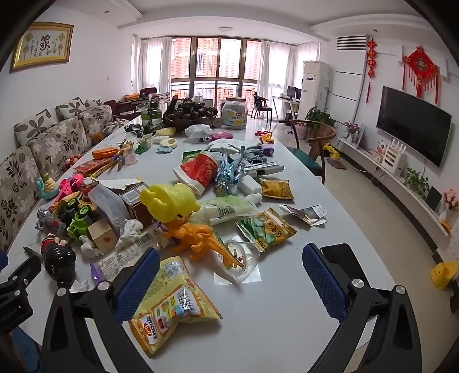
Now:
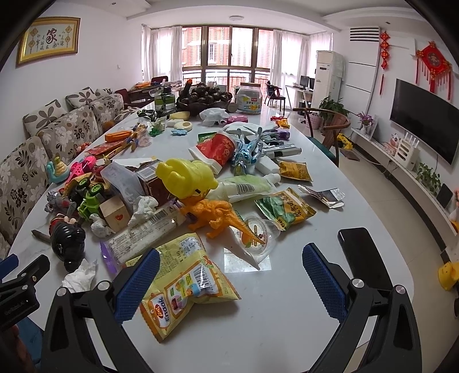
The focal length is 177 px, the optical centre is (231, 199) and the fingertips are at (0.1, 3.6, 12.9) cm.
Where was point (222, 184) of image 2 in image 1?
[204, 207]
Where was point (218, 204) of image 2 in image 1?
[199, 229]
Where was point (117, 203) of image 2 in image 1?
[105, 226]
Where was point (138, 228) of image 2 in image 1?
[125, 250]
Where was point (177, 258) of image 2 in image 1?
[162, 280]
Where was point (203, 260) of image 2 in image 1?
[185, 284]
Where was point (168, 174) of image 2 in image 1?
[151, 200]
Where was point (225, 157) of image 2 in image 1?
[208, 178]
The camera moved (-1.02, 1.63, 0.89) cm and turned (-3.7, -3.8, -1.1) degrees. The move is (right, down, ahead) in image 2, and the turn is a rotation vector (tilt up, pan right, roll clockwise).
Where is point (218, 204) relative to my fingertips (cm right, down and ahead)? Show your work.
Same point in image 1: (199, 229)
Lens distortion: small
Corrected for the turn = (199, 229) rotated by (3.7, 3.8, 1.1) degrees = (211, 217)
Parallax in y = 217 − 204 = 13 px
Pixels from centre = 217 − 199 = 18 px
Depth = (focal length × move down − pixels from centre × move ahead) / parallax = (177 × 1.63 − 18 × 0.89) / 13 = (288.51 − 16.02) / 13 = 272.49 / 13 = 21.0 cm
Right of the camera = (x − centre x) × depth / focal length = (218 − 231) × 21.0 / 177 = -1.5 cm
Down from the camera = (y − centre y) × depth / focal length = (204 − 199) × 21.0 / 177 = 0.6 cm
Offset = (right, down, depth) − fingertips = (-1.5, 0.6, 21.0) − (0.1, 3.6, 12.9) = (-1.6, -3.0, 8.1) cm
Between the fingers? no
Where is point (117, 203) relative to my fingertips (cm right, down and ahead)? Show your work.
Same point in image 1: (105, 226)
Lens distortion: too large to triangulate
Depth by eye ≈ 21.0 cm
Right of the camera ≈ -15.8 cm
Down from the camera ≈ 0.6 cm
Offset = (right, down, depth) − fingertips = (-15.8, 0.6, 21.0) − (0.1, 3.6, 12.9) = (-15.9, -3.0, 8.1) cm
Between the fingers? no
